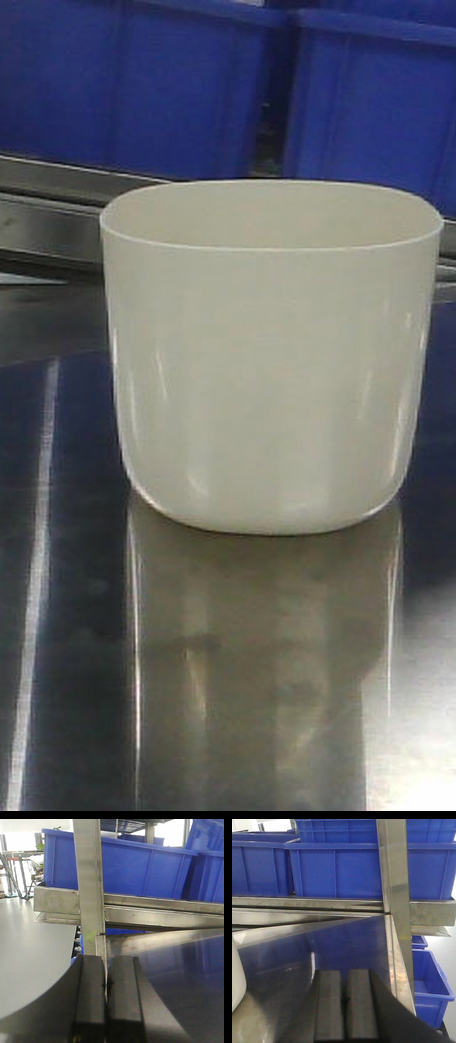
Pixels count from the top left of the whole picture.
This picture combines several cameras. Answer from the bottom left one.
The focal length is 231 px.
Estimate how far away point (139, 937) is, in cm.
58.1
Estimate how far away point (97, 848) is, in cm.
53.9
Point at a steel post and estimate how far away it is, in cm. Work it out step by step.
Location: (89, 889)
Edges: (78, 887), (102, 885)
Span in the image = √((102 - 78)² + (887 - 885)²) = 24 px
Physical span ≈ 6.0 cm
Distance = focal length × physical span / span in the image = 231 × 6.0 / 24 = 57.8 cm
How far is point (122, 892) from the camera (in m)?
0.72
